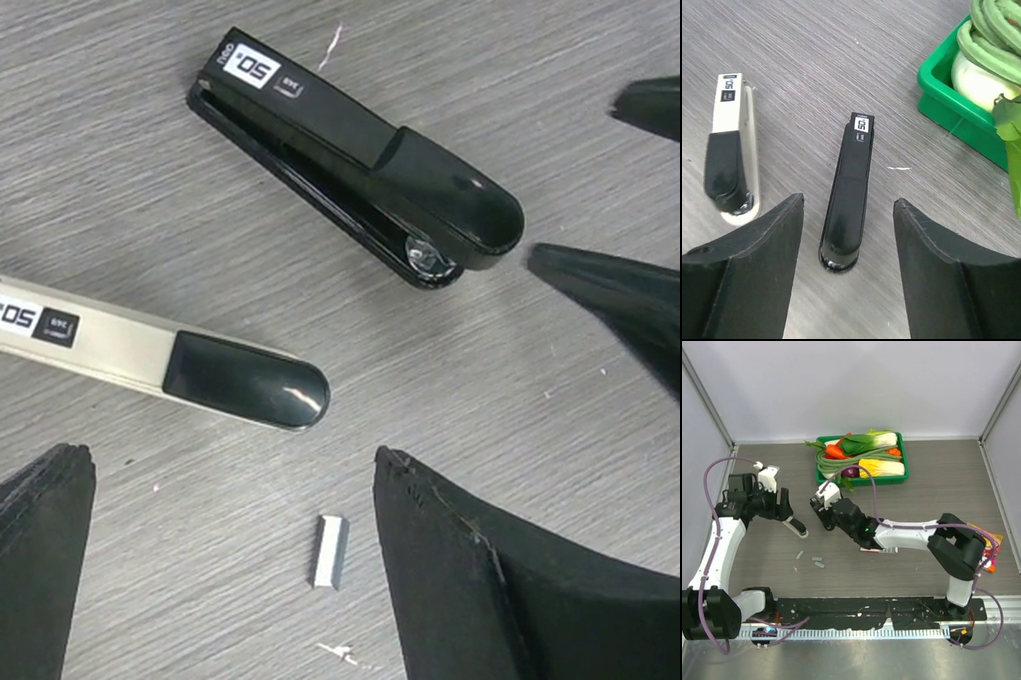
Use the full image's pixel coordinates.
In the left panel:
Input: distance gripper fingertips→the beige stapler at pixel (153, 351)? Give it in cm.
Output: The gap is 10.9 centimeters.
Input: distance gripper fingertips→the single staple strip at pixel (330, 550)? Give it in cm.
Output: The gap is 18.3 centimeters.
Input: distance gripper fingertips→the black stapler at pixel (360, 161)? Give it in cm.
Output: The gap is 15.4 centimeters.
